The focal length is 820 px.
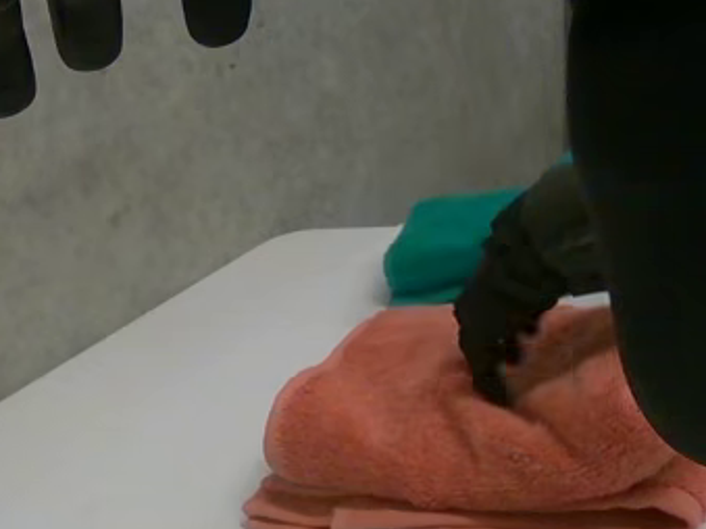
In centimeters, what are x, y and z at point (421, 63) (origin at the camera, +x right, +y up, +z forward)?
(10.1, 30.5, 131.6)

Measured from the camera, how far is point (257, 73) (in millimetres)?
1010

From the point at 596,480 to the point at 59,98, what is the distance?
2.066 ft

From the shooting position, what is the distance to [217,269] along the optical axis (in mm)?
954

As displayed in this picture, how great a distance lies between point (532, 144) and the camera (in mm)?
1641

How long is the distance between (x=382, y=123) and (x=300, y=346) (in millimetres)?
626

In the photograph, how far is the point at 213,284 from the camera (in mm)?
903

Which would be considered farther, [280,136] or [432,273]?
[280,136]

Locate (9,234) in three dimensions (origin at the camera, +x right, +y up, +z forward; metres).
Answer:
(-0.319, 0.030, 0.733)

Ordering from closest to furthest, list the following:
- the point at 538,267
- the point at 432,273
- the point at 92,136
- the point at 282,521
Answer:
the point at 538,267 < the point at 282,521 < the point at 432,273 < the point at 92,136

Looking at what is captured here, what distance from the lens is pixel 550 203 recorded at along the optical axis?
0.35 meters

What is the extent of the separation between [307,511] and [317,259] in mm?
482

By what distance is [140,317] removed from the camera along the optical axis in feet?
2.79

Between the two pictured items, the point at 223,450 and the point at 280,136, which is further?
the point at 280,136

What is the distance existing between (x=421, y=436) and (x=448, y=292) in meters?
0.29

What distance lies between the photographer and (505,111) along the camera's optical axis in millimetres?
1541

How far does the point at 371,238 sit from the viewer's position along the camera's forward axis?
915mm

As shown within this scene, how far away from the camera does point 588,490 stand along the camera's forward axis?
0.36m

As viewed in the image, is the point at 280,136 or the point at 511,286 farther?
the point at 280,136

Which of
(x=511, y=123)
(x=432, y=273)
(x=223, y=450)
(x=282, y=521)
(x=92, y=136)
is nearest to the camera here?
(x=282, y=521)

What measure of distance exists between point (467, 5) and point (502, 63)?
151 millimetres

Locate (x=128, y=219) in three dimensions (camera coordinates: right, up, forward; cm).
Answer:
(-23.6, 4.8, 84.7)

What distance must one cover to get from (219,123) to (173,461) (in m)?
0.52
